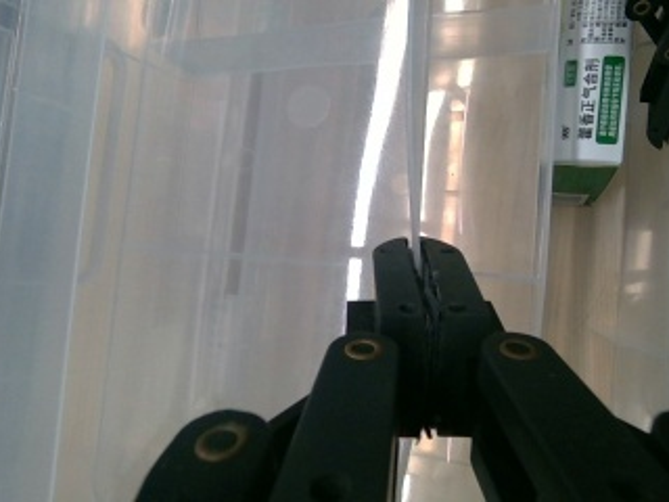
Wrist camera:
Input: Is the point at <619, 180> more than 20 in from where the picture was taken? (Y/N)
Output: N.
Input: How far from the camera would you say the point at <567, 63> is?
Output: Approximately 7.1 in.
Input: Please estimate how far the point at <492, 203> lies from the point at <628, 139>.
Output: Approximately 3.3 in.
Input: Depth of the point at <642, 390> from the viewer?
Output: Approximately 9.3 in.
Input: I need to know which of the point at <442, 327> and the point at <628, 139> is farther from the camera.
Output: The point at <628, 139>.
Input: Quick sanity check: the point at <492, 203> more than 6.7 in out from the camera? (Y/N)
Output: Y.
